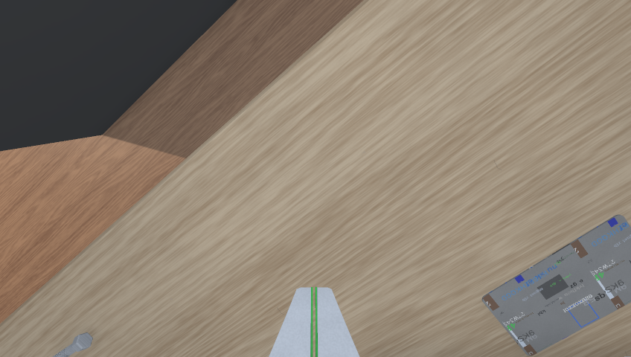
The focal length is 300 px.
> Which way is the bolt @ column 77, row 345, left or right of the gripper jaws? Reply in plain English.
The bolt @ column 77, row 345 lies to the gripper's left.
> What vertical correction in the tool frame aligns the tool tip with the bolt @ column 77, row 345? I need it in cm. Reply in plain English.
According to the wrist camera, the bolt @ column 77, row 345 sits relative to the claw's center line at 8.1 cm down.
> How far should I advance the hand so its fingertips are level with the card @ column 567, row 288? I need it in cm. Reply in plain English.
Ignoring sideways offset, the card @ column 567, row 288 is ahead of the fingertips along the gripper's axis by 2.7 cm.
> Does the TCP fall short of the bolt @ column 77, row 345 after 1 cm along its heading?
yes
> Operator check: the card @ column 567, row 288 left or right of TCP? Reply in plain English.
Compared with the jaws, the card @ column 567, row 288 is off to the right.
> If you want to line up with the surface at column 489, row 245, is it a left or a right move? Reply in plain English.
Measured against the claw, the surface at column 489, row 245 lies right.
